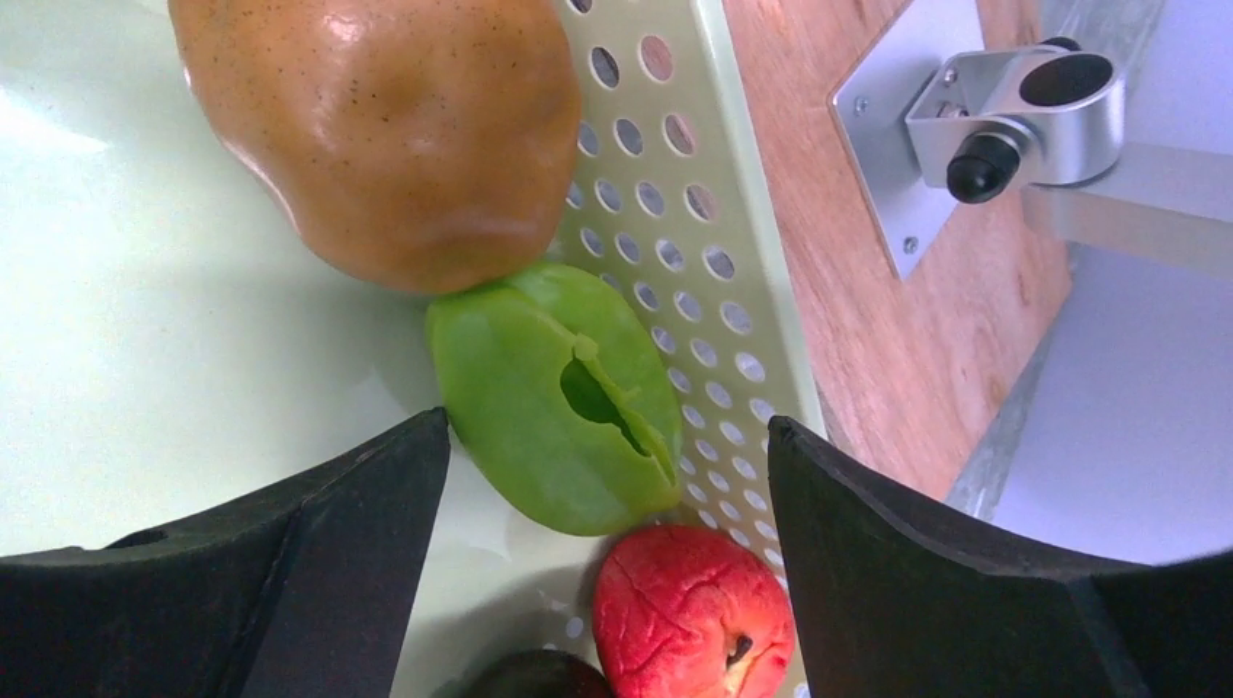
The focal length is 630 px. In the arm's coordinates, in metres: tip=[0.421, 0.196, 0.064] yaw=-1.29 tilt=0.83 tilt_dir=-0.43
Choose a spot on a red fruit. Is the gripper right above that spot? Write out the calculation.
Red fruit: pixel (691, 611)
Going straight down, the gripper lands at: (584, 413)
Offset right in the picture: about 0.032 m
Offset up in the picture: about -0.069 m
Picture right, in the arm's axes = (cos(yaw), sin(yaw)) = (cos(-1.29), sin(-1.29)) = (0.277, -0.961)
Picture up, in the arm's axes = (-sin(yaw), cos(yaw)) = (0.961, 0.277)
Move = offset right * picture right + offset up * picture up = 0.032 * (0.277, -0.961) + (-0.069) * (0.961, 0.277) = (-0.057, -0.050) m
New position = tip + move = (0.421, 0.196) + (-0.057, -0.050) = (0.364, 0.146) m
Length of the move = sqrt((-0.057)^2 + (-0.050)^2) = 0.076 m
Lined up (within 0.02 m)? 0.076 >= 0.02, so no
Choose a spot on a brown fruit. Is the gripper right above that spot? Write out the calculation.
Brown fruit: pixel (378, 131)
Going straight down, the gripper lands at: (584, 413)
Offset right in the picture: about -0.045 m
Offset up in the picture: about 0.064 m
Picture right, in the arm's axes = (cos(yaw), sin(yaw)) = (cos(-1.29), sin(-1.29)) = (0.277, -0.961)
Picture up, in the arm's axes = (-sin(yaw), cos(yaw)) = (0.961, 0.277)
Move = offset right * picture right + offset up * picture up = -0.045 * (0.277, -0.961) + 0.064 * (0.961, 0.277) = (0.049, 0.061) m
New position = tip + move = (0.421, 0.196) + (0.049, 0.061) = (0.470, 0.257) m
Length of the move = sqrt(0.049^2 + 0.061^2) = 0.078 m
Lined up (within 0.02 m)? 0.078 >= 0.02, so no
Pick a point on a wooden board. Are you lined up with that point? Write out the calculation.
Wooden board: pixel (931, 291)
Going straight down, the gripper lands at: (584, 413)
Offset right in the picture: about 0.228 m
Offset up in the picture: about -0.001 m
Picture right, in the arm's axes = (cos(yaw), sin(yaw)) = (cos(-1.29), sin(-1.29)) = (0.277, -0.961)
Picture up, in the arm's axes = (-sin(yaw), cos(yaw)) = (0.961, 0.277)
Move = offset right * picture right + offset up * picture up = 0.228 * (0.277, -0.961) + (-0.001) * (0.961, 0.277) = (0.062, -0.219) m
New position = tip + move = (0.421, 0.196) + (0.062, -0.219) = (0.483, -0.023) m
Length of the move = sqrt(0.062^2 + (-0.219)^2) = 0.228 m
Lined up (within 0.02 m)? 0.228 >= 0.02, so no
